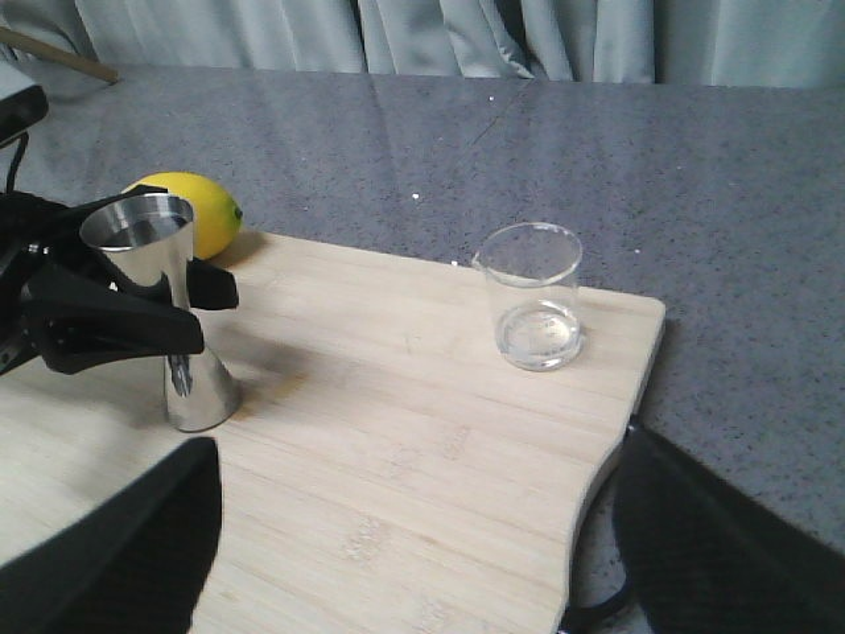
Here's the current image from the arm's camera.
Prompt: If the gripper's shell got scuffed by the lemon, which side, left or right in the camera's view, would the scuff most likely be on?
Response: left

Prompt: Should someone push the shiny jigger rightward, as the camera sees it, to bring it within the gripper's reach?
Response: yes

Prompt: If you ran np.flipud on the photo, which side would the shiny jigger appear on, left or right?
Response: left

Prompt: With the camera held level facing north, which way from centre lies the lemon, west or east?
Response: west

